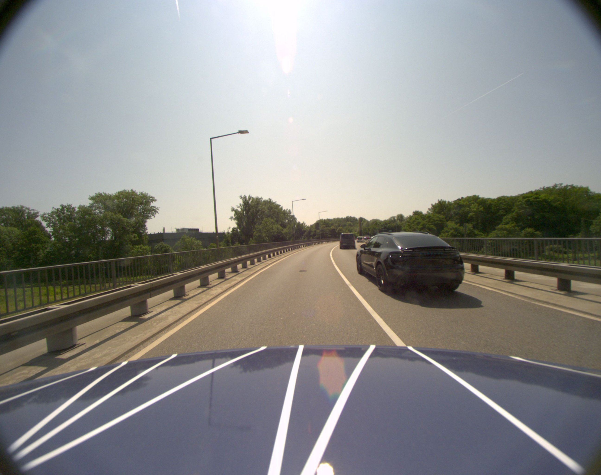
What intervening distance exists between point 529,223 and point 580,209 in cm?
2425

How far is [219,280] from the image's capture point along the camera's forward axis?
8.01m

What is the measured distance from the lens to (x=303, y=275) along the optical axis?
942 cm

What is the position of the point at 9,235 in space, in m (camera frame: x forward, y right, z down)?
(78.17, -108.15, -1.81)

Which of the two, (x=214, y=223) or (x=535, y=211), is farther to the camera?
(x=535, y=211)

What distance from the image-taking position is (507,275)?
19.1 ft

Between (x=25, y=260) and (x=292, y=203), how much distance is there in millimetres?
107826

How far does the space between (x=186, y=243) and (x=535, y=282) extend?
274 ft

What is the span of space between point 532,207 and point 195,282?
347ft

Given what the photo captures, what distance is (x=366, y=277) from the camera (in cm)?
733

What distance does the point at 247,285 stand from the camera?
771 centimetres

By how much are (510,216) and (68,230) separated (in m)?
162

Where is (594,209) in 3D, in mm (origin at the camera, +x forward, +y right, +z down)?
(77488, 107646, -11225)

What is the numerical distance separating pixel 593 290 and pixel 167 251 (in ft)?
303

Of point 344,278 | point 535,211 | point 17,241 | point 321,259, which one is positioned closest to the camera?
point 344,278

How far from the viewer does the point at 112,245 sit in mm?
79655

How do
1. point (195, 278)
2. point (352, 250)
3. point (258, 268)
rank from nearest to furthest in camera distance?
1. point (195, 278)
2. point (258, 268)
3. point (352, 250)

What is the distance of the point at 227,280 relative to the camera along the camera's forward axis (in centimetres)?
829

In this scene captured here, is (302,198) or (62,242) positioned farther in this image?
(62,242)

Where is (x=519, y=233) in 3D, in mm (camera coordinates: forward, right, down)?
(62551, 64502, -1858)

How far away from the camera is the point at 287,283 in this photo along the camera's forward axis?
792cm

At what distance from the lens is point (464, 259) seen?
12.8ft

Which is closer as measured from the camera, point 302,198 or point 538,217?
point 302,198
